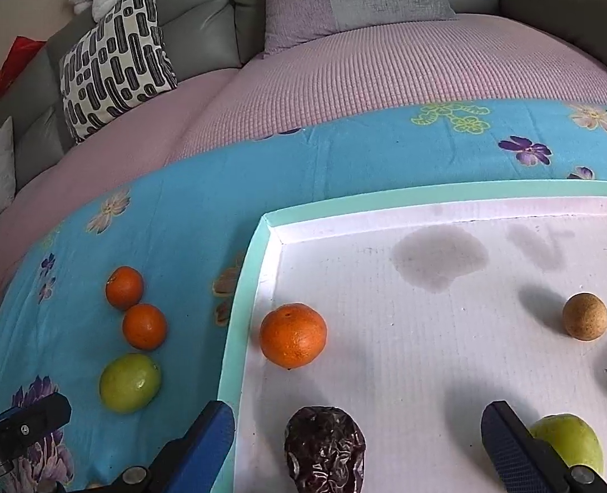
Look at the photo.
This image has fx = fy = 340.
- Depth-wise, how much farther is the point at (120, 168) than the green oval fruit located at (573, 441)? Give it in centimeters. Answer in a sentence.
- The front-to-back separation from the green oval fruit located at (573, 441) back to the point at (120, 168) is 47.0 cm.
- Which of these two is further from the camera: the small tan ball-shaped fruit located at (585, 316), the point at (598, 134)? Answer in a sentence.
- Of the small tan ball-shaped fruit located at (585, 316) and the point at (598, 134), the one with the larger depth is the point at (598, 134).
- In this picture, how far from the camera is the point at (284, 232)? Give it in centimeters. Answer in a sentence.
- Relative to the camera, the point at (284, 232) sits at a depth of 24.1 cm.
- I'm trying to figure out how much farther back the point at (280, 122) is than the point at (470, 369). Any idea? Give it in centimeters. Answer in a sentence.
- The distance from the camera to the point at (280, 122) minus the distance to the point at (470, 369) comes out to 27.8 cm.
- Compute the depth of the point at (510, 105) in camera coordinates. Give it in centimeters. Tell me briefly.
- The point at (510, 105) is at a depth of 29.3 cm.
